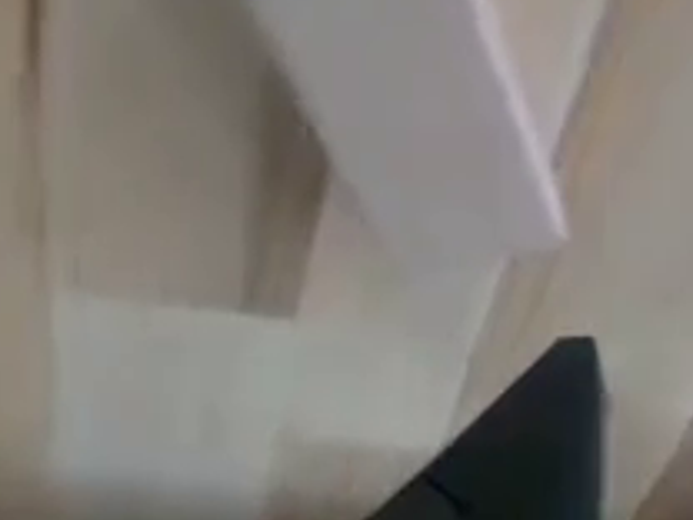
**Question:** Find out if the flat tan block at (408, 61) is farther than 10 cm from the camera
Format: JSON
**Answer:** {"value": true}

**Question:** Kindly provide the distance between point (358, 508) and the flat tan block at (408, 61). Give it in cm. No need to be exact. Format: JSON
**Answer:** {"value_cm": 14}

**Question:** Need depth of point (358, 508) from the camera. Give it in cm. No need to be exact. Format: JSON
**Answer:** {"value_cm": 28}

**Question:** At what distance from the camera does point (351, 441) appear? Give it in cm. No need to be exact. Format: JSON
**Answer:** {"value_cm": 26}

**Question:** Estimate depth: point (604, 301). Give it in cm. No need to be exact. Format: JSON
**Answer:** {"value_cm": 22}

**Question:** What distance separates point (38, 501) from the camera? Give it in cm. No need to be exact. Format: JSON
**Answer:** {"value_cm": 28}

